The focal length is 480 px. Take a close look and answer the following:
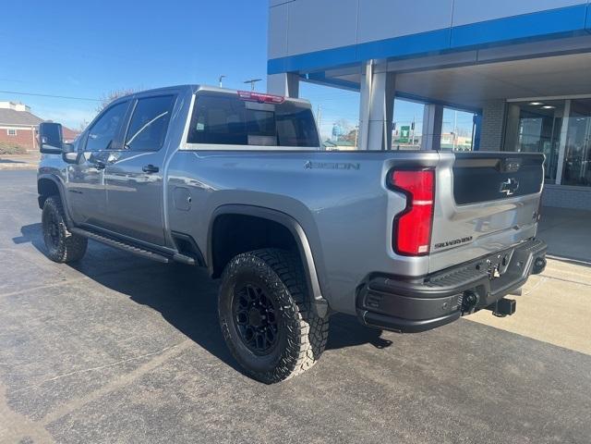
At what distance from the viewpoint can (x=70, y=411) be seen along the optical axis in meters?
2.89

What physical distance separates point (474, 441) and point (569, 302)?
3.21 meters

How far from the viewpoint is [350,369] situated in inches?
139

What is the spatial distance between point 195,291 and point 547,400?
351 centimetres

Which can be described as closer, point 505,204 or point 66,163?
point 505,204

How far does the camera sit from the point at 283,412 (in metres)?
2.95

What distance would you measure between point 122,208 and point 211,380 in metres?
2.15

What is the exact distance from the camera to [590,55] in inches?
318

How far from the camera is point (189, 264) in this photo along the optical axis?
13.0 feet

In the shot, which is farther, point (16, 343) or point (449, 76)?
point (449, 76)

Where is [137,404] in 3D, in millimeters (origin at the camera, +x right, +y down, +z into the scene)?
(-988, 1138, 2984)

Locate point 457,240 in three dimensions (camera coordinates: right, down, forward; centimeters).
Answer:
(94, 10, 278)

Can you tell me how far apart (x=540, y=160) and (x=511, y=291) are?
1.18m

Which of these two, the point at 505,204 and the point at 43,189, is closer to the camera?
the point at 505,204

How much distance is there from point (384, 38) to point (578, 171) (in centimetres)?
822

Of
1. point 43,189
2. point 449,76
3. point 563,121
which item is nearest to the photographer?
point 43,189

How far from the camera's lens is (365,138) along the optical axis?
9.74m

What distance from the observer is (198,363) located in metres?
3.57

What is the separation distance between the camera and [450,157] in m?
2.59

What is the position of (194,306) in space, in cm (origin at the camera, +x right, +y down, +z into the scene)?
(-101, 85, 480)

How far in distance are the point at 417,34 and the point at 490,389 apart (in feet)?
21.5

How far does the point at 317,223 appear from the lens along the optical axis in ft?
9.34

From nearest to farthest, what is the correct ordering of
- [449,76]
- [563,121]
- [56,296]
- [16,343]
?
1. [16,343]
2. [56,296]
3. [449,76]
4. [563,121]
